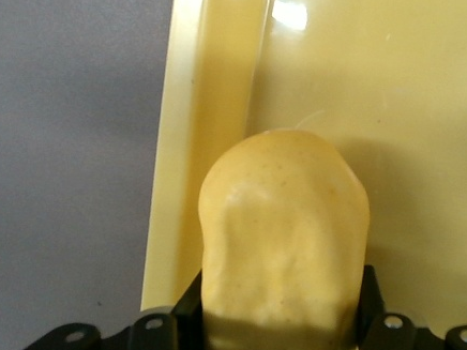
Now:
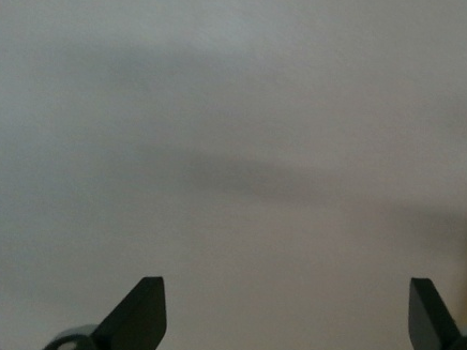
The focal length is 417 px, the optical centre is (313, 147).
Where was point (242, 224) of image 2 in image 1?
out of view
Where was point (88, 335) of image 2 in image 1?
on the gripper
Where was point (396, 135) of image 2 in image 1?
out of view
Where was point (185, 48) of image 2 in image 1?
out of view
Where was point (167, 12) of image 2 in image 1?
out of view
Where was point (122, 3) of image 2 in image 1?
out of view
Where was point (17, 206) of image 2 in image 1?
out of view
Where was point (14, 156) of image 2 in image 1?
out of view
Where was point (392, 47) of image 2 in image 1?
out of view
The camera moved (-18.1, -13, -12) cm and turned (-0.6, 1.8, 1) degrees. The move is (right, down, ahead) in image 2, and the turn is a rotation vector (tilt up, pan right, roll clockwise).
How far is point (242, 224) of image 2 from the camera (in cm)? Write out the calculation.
Match in image 1: out of view, so can't triangulate
Estimated depth ≈ 34.4 cm
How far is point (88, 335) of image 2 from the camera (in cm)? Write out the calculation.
Match in image 1: it moves with the camera, so can't triangulate
Estimated depth ≈ 11.5 cm
